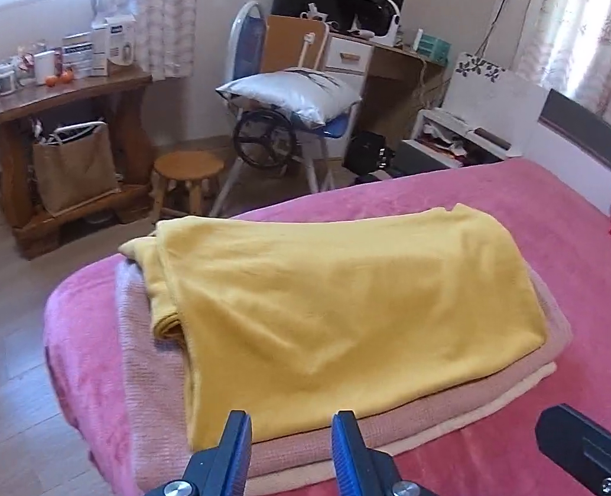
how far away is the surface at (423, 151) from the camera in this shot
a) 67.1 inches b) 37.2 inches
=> a
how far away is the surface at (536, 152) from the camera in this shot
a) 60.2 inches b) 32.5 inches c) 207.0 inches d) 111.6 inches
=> a
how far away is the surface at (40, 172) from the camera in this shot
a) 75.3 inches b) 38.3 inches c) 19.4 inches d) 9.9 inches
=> b
